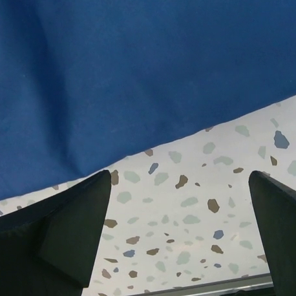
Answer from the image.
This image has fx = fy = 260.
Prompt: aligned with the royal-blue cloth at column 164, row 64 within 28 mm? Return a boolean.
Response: true

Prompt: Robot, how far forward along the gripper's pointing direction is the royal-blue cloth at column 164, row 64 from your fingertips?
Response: Around 0.104 m forward.

